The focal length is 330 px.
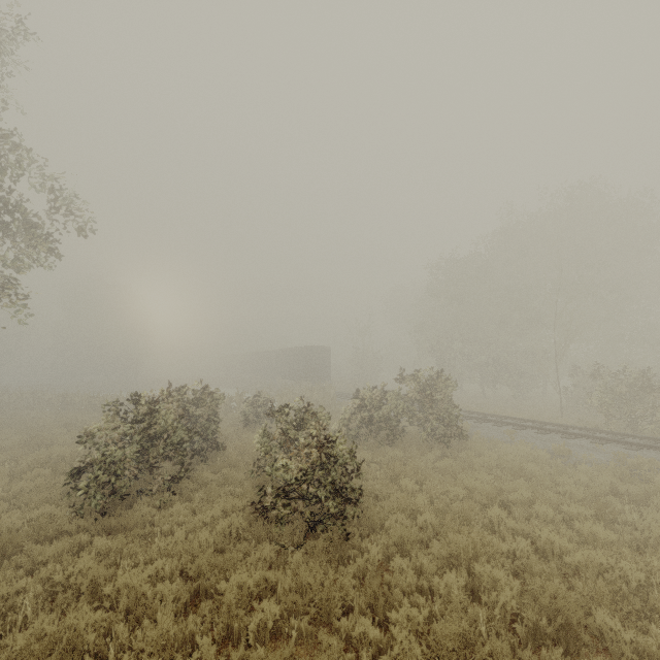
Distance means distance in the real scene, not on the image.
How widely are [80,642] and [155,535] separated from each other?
3.34m

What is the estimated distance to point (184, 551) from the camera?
6438 millimetres

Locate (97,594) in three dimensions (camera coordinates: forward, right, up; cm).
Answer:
(524, -369, -420)

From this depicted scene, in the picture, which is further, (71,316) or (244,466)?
(71,316)

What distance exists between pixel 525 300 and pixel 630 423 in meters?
12.1

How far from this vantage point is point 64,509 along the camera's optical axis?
25.9 ft

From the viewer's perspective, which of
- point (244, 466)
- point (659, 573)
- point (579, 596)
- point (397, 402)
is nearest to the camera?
point (579, 596)

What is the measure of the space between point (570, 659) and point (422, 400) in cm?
926

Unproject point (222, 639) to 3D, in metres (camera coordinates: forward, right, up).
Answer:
(4.72, -1.54, -4.43)

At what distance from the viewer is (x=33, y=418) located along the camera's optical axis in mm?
22125

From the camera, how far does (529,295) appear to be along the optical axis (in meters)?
26.4

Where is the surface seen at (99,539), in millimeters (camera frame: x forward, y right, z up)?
(6707, -4684, -4265)

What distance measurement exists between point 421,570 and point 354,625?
1.89 m

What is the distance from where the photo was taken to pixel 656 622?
4527 mm

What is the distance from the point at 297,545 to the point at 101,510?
5.04 m

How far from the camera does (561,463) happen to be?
1155 cm

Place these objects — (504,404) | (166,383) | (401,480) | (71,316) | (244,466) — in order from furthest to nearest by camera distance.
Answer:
(71,316), (166,383), (504,404), (244,466), (401,480)

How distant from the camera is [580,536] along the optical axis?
6.70m

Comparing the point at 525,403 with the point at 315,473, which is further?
the point at 525,403

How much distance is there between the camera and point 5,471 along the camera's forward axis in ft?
36.3

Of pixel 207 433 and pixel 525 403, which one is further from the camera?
pixel 525 403

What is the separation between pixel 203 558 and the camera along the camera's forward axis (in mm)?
5867
